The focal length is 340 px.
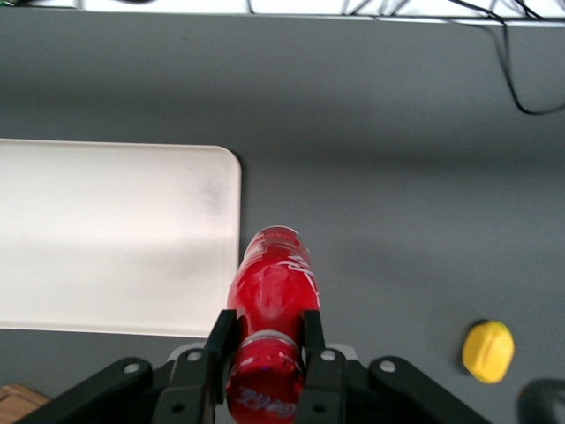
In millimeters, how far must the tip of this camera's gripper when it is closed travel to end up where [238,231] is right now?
325

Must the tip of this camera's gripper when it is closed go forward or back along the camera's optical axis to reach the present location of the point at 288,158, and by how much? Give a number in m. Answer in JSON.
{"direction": "forward", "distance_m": 0.313}

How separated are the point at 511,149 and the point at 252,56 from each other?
1.239 ft

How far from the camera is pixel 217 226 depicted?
474 mm

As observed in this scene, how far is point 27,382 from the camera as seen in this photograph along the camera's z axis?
0.492m

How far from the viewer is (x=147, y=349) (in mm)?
487

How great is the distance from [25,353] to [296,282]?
0.526 meters

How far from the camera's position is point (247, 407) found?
0.118 meters

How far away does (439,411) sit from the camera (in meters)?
0.082

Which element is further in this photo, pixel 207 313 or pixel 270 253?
pixel 207 313

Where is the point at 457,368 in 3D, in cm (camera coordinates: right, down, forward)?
(24.6, 22.5, 48.5)

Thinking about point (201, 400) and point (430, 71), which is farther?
point (430, 71)

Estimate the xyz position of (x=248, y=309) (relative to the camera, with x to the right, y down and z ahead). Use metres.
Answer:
(-0.017, 0.044, 0.155)

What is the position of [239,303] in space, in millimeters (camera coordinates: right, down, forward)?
(-22, 43, 162)

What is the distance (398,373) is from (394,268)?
40.0cm

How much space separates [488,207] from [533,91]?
168 mm

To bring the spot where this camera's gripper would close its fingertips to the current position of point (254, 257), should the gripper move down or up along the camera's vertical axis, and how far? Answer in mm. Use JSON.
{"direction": "up", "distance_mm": 27}

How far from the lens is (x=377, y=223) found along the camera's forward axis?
47.2 centimetres

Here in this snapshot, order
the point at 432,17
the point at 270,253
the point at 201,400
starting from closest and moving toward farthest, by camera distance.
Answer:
the point at 201,400, the point at 270,253, the point at 432,17

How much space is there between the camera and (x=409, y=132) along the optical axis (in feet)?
1.523

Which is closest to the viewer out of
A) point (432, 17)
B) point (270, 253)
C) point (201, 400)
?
point (201, 400)

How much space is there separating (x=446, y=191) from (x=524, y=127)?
0.138 meters

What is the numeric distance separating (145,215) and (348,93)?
32.7 centimetres

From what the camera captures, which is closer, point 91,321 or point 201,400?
point 201,400

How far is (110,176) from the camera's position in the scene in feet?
1.545

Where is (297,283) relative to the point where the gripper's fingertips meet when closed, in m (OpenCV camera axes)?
(0.015, -0.017, 0.017)

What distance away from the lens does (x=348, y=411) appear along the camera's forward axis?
3.63 inches
